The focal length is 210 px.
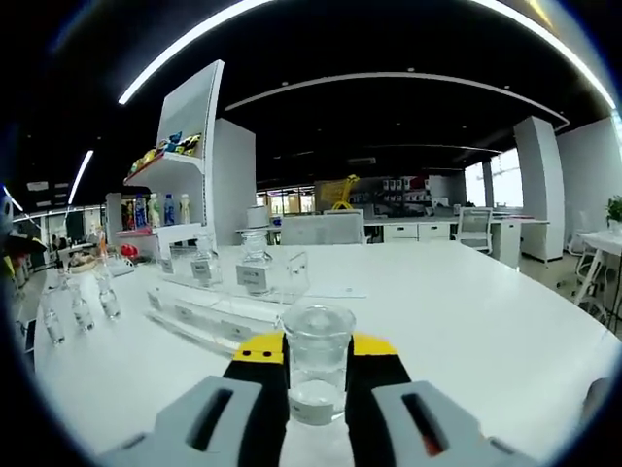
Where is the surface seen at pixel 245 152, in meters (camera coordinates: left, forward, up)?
(1.342, 3.353, 1.490)

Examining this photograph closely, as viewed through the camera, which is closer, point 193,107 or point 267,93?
point 193,107

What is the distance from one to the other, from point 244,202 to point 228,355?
3402 mm

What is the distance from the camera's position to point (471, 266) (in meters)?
0.492

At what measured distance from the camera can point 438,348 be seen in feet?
0.673

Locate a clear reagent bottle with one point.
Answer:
(317, 362)

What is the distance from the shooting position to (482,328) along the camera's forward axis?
213 mm

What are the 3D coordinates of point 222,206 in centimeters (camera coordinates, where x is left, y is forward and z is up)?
(146.0, 282.3, 41.3)

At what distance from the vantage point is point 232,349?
9.09 inches

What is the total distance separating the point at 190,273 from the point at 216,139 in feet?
10.209

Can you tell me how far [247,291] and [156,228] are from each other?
2.726 feet

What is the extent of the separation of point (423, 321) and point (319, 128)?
446.6 centimetres

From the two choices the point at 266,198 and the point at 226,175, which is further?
the point at 266,198

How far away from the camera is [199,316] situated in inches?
9.70

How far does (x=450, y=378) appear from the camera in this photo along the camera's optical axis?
147 mm

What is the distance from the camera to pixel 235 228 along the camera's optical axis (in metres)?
3.097

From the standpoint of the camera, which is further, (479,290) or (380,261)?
(380,261)

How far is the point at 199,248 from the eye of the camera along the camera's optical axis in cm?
31.1
